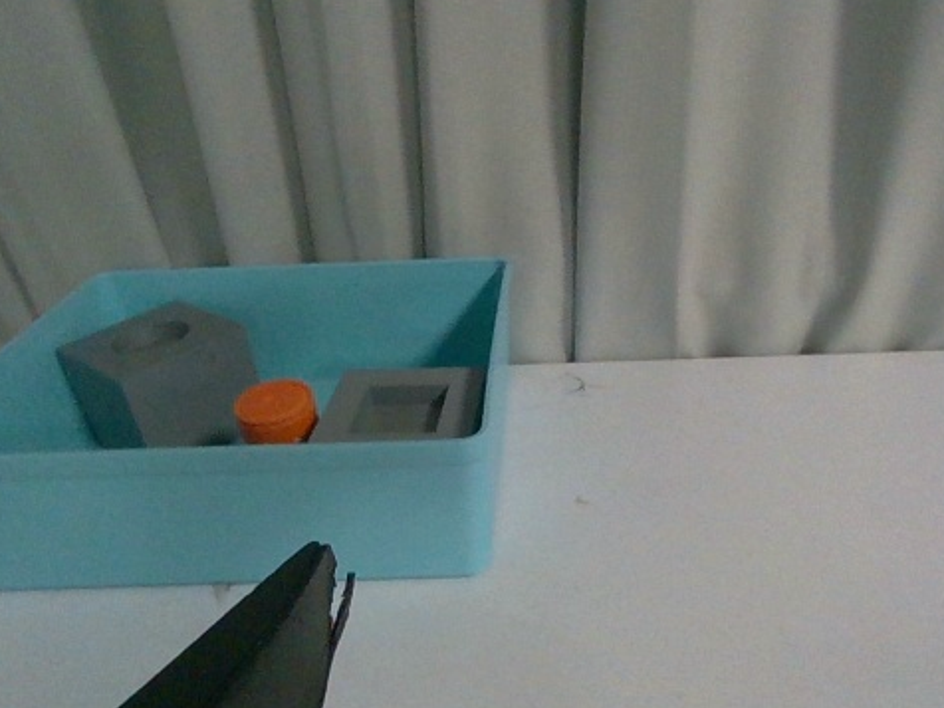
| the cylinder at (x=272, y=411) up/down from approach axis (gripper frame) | Down 176 mm. |
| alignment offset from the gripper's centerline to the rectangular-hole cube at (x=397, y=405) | Left 104 mm; down 182 mm. |
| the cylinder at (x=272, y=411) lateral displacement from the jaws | Left 173 mm. |
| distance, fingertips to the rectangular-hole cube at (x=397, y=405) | 382 mm. |
